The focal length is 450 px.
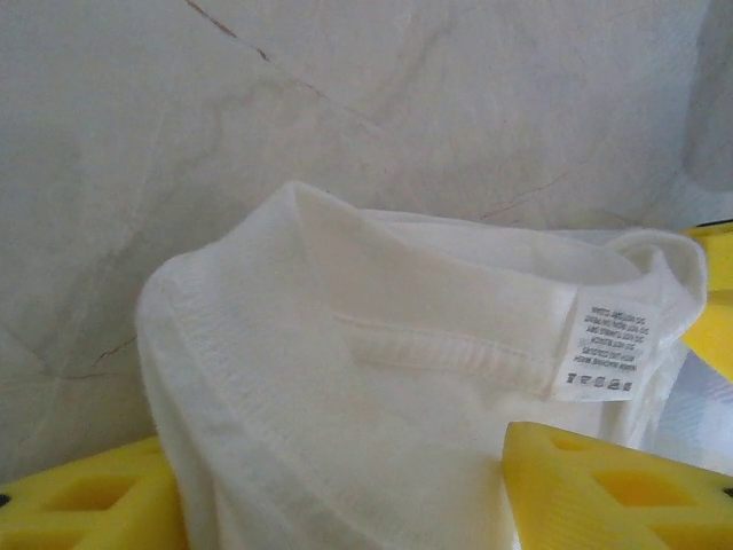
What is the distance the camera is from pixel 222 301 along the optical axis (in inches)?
3.05

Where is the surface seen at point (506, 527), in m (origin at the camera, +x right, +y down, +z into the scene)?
(0.031, 0.054, 0.095)

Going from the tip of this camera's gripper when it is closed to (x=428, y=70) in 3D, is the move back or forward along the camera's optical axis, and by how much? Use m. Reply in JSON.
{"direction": "forward", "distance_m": 0.024}

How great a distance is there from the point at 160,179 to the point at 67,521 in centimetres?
5.4

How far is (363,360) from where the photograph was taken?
0.101 m

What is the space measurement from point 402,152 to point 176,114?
0.056m

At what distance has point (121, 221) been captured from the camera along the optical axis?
0.076 metres

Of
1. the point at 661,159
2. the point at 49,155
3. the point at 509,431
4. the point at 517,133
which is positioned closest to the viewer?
the point at 49,155

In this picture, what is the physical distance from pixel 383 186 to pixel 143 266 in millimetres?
59

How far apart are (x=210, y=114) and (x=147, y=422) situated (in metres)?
0.059

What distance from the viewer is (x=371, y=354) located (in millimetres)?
101

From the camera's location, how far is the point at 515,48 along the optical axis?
138 millimetres

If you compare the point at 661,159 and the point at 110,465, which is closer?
the point at 110,465

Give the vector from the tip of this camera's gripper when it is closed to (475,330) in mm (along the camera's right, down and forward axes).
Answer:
(28, -22, 18)

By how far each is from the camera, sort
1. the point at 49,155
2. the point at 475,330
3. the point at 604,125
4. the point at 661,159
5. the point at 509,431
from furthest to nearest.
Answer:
the point at 661,159
the point at 604,125
the point at 475,330
the point at 509,431
the point at 49,155

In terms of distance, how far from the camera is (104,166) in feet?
0.242

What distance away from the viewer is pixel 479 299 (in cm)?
10.9

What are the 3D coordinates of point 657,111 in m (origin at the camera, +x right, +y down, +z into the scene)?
(0.143, -0.079, 0.214)

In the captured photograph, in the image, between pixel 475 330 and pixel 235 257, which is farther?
pixel 475 330

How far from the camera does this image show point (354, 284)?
0.099m

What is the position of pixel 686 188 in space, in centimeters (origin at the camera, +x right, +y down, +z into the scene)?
(18.8, -5.1, 25.6)

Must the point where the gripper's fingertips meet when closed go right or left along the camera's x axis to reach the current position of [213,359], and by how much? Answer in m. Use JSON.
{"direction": "left", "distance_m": 0.025}

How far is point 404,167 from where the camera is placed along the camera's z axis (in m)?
0.116

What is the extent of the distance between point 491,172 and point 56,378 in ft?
0.402

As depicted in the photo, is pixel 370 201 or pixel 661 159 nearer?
pixel 370 201

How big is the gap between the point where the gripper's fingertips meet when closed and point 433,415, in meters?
0.021

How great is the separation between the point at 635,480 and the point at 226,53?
0.102 metres
